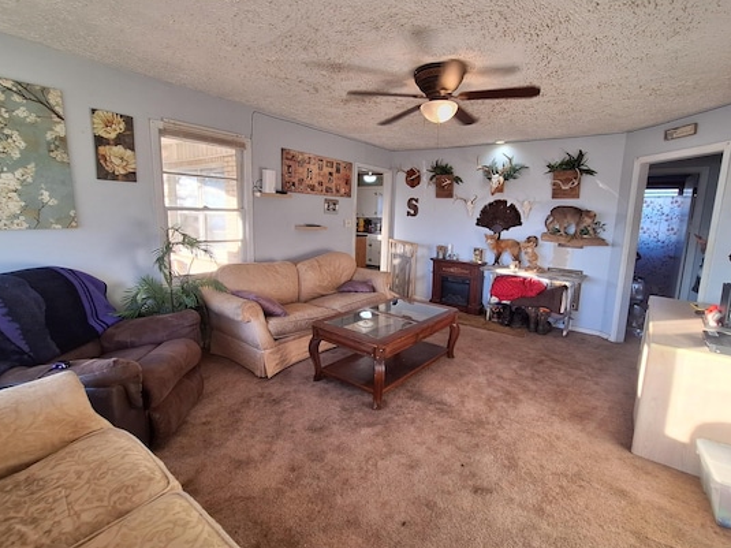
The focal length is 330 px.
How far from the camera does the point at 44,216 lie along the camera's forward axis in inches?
97.0

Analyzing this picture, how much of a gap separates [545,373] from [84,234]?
389cm

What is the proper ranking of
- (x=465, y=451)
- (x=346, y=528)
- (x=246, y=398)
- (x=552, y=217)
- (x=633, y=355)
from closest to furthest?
(x=346, y=528) → (x=465, y=451) → (x=246, y=398) → (x=633, y=355) → (x=552, y=217)

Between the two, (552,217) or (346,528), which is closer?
(346,528)

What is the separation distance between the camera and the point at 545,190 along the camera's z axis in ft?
13.4

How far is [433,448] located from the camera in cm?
196

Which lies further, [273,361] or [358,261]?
[358,261]

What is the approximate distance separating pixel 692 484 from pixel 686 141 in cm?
293

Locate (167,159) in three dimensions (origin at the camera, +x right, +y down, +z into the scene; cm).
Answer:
(-169, -100, 303)

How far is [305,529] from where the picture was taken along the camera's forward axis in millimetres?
1504

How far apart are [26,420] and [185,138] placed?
253 centimetres

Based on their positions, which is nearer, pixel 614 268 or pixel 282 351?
pixel 282 351

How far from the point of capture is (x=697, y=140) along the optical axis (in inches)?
107

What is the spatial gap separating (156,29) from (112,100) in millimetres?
967

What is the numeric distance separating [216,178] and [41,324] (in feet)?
5.99

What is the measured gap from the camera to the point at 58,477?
44.6 inches

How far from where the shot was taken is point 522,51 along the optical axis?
1.88 metres

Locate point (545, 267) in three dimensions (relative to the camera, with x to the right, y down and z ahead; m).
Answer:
(2.42, -0.09, 4.19)

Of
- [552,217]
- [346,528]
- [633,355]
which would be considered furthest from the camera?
[552,217]

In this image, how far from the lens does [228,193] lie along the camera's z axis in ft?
11.5

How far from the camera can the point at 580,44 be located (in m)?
1.76

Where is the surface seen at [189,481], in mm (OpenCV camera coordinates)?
(-868, 1043, 1789)

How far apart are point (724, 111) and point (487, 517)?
11.9 feet
